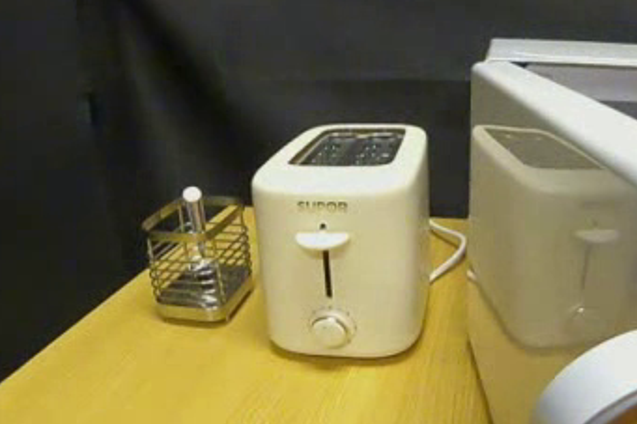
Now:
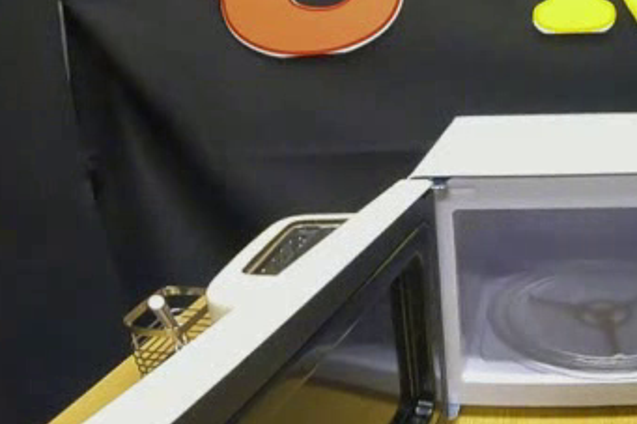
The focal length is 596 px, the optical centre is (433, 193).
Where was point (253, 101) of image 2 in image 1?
[271, 24]
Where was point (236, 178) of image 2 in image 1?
[246, 101]
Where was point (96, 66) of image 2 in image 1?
out of view
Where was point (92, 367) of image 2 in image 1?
[74, 307]
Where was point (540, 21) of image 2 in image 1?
out of view
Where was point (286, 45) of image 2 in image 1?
out of view
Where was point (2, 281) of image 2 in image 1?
out of view
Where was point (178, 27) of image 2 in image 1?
out of view
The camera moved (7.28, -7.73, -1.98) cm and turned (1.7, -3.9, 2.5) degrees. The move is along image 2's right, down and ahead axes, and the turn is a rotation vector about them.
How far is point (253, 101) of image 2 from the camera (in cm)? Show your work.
In image 1: (271, 24)
Lens distortion: too large to triangulate
Depth ~ 78.2 cm
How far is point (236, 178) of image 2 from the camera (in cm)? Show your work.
In image 1: (246, 101)
Lens distortion: too large to triangulate
Depth ~ 80.7 cm
